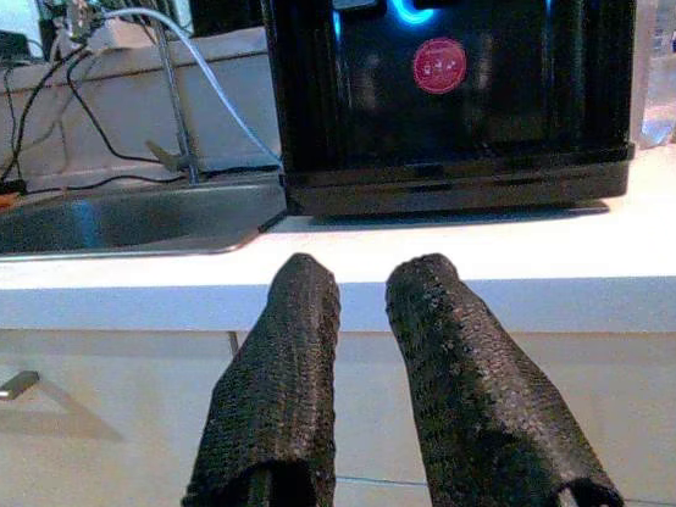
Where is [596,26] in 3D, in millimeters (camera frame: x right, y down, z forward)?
(204, -180, 384)

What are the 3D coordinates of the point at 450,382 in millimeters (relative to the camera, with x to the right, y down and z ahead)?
(16, 18, 69)

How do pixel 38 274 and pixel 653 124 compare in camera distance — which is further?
pixel 653 124

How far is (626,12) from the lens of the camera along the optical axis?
36.1 centimetres

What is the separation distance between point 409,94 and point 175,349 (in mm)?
300

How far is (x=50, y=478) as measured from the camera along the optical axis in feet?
1.545

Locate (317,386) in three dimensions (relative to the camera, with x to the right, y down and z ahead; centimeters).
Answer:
(-0.3, 1.8, 6.6)

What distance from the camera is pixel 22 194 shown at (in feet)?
2.980

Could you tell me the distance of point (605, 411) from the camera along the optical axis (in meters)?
0.306

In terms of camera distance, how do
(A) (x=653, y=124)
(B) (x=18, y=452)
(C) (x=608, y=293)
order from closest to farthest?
(C) (x=608, y=293), (B) (x=18, y=452), (A) (x=653, y=124)

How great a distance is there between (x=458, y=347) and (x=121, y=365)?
381 mm

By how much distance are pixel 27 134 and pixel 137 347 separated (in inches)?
29.22

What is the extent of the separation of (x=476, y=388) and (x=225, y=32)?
2.807 ft

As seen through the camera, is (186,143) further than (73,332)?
Yes

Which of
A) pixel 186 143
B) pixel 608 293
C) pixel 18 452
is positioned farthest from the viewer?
pixel 186 143

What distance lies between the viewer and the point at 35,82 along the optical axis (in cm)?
85.3

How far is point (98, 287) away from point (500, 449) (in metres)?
0.361

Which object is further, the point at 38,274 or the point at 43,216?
the point at 43,216

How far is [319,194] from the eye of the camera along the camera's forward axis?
17.84 inches

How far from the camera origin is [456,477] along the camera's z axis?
65 mm

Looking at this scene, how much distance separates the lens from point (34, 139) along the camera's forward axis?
91.4cm

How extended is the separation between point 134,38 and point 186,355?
623 millimetres

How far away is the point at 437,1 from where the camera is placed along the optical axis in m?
0.418
